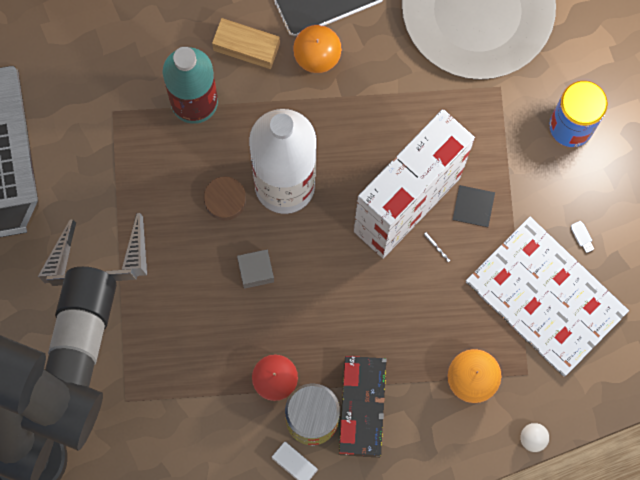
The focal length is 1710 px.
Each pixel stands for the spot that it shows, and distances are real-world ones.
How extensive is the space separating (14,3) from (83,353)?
66.1 centimetres

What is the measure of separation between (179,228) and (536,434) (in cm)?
58.7

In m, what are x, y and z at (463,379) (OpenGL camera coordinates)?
(0.198, -0.193, -2.363)

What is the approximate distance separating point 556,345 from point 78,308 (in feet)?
2.289

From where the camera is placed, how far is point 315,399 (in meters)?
2.311

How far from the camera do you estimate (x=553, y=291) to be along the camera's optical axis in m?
2.445

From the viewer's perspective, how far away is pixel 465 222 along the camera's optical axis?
2474 mm

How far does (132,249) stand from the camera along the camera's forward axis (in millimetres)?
2209

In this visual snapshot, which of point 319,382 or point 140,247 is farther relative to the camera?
point 319,382

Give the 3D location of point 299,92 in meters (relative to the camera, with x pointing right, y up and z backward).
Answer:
(-0.030, 0.217, -2.518)

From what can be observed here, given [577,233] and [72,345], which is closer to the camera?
[72,345]

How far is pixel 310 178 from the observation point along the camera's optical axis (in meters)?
2.358

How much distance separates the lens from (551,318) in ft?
7.994

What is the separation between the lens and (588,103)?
2.390 m

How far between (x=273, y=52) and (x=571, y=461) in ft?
3.245

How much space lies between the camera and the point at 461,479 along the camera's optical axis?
94.46 inches
